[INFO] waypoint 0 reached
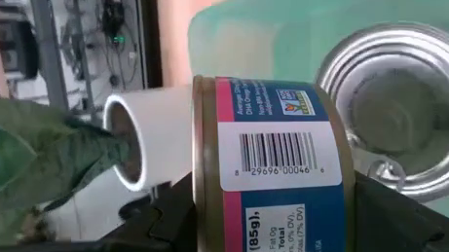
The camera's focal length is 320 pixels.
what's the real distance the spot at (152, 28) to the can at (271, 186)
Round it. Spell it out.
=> thirty-two centimetres
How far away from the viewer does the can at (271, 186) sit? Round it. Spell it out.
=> eight centimetres
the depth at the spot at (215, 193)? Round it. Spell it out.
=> eight centimetres
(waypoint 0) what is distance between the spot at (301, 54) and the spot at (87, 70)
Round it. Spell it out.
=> two hundred ninety-one centimetres
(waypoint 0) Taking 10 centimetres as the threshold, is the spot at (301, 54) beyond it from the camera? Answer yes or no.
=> yes
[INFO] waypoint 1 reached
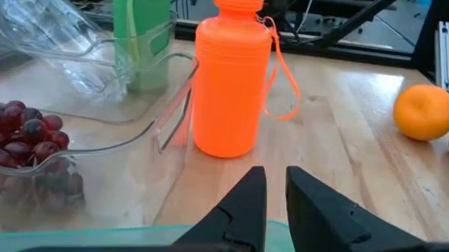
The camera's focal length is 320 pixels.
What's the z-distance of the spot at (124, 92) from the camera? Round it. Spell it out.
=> forty-two centimetres
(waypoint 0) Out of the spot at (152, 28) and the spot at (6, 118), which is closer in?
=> the spot at (6, 118)
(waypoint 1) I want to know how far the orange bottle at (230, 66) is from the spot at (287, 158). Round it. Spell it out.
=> thirteen centimetres
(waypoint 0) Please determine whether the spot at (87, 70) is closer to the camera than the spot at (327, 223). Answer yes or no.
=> no
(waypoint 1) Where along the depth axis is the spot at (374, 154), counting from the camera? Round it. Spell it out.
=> thirty-six centimetres
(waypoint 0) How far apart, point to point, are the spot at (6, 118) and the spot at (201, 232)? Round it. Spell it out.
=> twenty-two centimetres
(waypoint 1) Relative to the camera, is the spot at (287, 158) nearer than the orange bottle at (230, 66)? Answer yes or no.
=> no
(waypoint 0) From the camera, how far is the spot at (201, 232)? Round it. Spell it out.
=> eight centimetres
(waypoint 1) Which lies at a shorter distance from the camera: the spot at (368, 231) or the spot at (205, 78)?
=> the spot at (368, 231)
